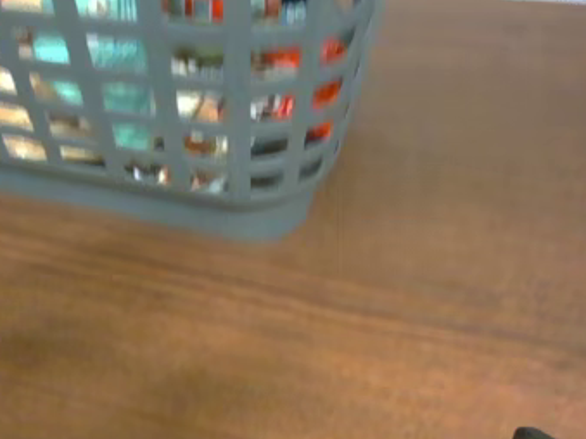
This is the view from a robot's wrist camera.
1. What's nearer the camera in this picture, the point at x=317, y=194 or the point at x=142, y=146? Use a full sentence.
Checking the point at x=317, y=194 against the point at x=142, y=146, the one with less depth is the point at x=142, y=146.
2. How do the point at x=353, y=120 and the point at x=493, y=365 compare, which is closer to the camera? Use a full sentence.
The nearer to the camera, of the point at x=353, y=120 and the point at x=493, y=365, is the point at x=493, y=365.
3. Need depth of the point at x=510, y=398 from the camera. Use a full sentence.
The point at x=510, y=398 lies at roughly 10.4 inches from the camera.
